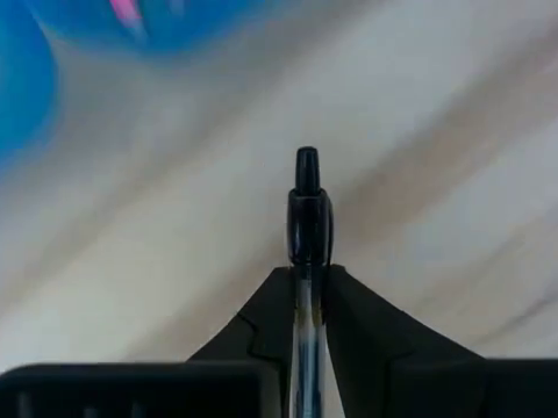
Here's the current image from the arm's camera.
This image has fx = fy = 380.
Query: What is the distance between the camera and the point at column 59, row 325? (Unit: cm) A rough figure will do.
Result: 15
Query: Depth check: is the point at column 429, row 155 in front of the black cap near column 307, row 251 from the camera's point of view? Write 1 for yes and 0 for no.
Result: 0
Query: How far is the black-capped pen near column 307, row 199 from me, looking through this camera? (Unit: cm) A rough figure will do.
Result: 9
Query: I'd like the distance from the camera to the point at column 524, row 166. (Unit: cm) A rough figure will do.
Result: 12
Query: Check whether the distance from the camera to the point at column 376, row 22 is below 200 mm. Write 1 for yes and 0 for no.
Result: 1
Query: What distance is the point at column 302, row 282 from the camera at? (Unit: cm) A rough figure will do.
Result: 10
